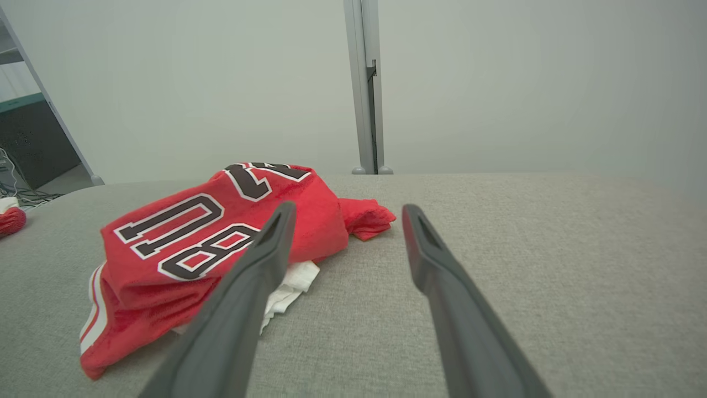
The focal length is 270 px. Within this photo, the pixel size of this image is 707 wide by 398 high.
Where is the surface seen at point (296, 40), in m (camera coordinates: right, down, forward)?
(-0.119, -0.344, 0.590)

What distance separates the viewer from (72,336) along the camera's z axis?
21.0 cm

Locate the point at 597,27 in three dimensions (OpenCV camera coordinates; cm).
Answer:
(45.9, -31.4, 47.3)

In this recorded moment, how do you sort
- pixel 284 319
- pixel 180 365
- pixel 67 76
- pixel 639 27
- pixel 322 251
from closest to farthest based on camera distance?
pixel 180 365 < pixel 284 319 < pixel 322 251 < pixel 639 27 < pixel 67 76

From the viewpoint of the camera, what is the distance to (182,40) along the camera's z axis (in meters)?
0.635

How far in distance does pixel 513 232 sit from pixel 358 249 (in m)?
0.154

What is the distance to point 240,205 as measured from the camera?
204 millimetres

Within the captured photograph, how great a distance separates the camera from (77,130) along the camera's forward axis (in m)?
0.846

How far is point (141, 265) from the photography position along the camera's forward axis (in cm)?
16.0

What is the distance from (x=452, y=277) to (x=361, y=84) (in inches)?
24.10

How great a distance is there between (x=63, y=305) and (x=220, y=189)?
8.33 inches

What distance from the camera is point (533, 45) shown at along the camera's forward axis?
511mm

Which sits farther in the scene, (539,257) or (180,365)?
(539,257)

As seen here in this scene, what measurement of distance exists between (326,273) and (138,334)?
0.453ft

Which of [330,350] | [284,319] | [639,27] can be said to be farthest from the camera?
[639,27]

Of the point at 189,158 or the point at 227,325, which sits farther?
the point at 189,158

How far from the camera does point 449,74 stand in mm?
568

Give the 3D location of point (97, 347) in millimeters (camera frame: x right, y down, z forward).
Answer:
(-177, 107, 179)

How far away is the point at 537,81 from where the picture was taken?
0.540 m

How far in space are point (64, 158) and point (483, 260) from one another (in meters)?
2.536

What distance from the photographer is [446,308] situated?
6.7 centimetres

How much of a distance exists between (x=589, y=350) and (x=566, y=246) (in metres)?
0.104

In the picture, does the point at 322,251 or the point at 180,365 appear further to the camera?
the point at 322,251
